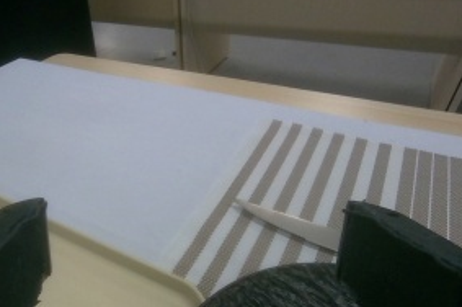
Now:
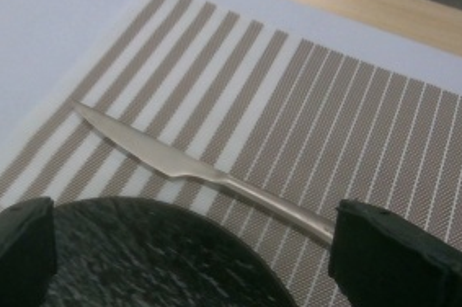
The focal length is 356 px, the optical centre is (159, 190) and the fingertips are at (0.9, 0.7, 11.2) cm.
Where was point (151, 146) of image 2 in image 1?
[309, 228]
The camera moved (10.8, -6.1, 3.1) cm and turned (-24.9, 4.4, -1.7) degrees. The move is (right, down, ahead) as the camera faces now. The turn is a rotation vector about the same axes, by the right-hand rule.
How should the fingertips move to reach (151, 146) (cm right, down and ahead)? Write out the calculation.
In image 1: (309, 228)
Lens distortion: small
Corrected for the turn = (309, 228) rotated by (24.9, -4.4, 1.7) degrees = (285, 74)
Disparity in x = 285 − 151 = 134 px
Pixels from centre = 285 − 159 = 126 px
Depth = (focal length × move right − pixels from centre × move ahead) / disparity = (356 × 10.8 − 126 × 3.1) / 134 = (3844.8 − 390.6) / 134 = 3454.2 / 134 = 25.8 cm
Right of the camera = (x − centre x) × depth / focal length = (151 − 159) × 25.8 / 356 = -0.6 cm
Down from the camera = (y − centre y) × depth / focal length = (146 − 190) × 25.8 / 356 = -3.2 cm
From the fingertips = (right, down, depth) − fingertips = (-0.6, -3.2, 25.8) − (0.9, 0.7, 11.2) = (-1.5, -3.9, 14.6) cm
Would the fingertips close on that exact spot? no
